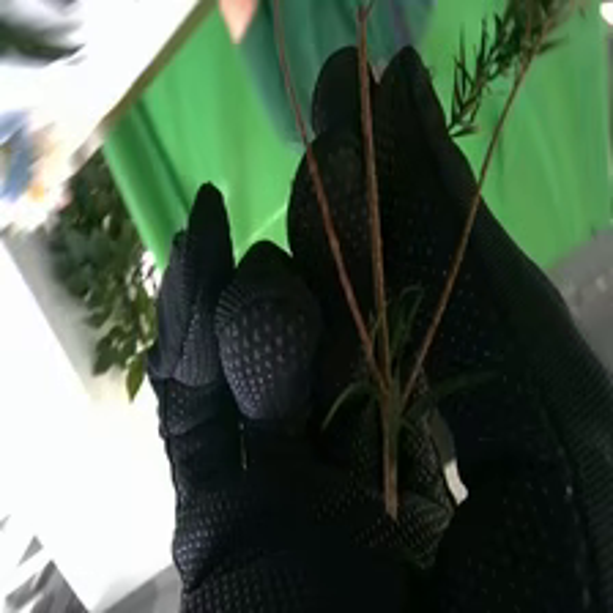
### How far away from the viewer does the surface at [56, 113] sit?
10.3 inches

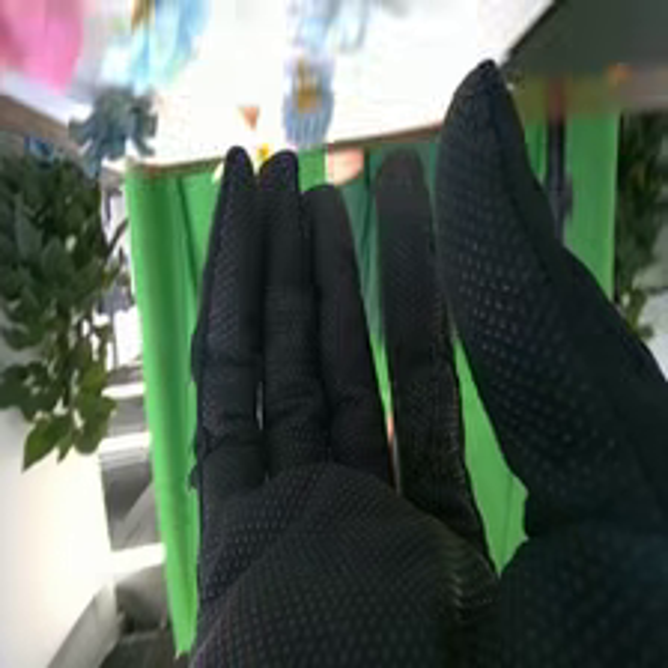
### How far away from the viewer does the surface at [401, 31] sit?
6.9 inches

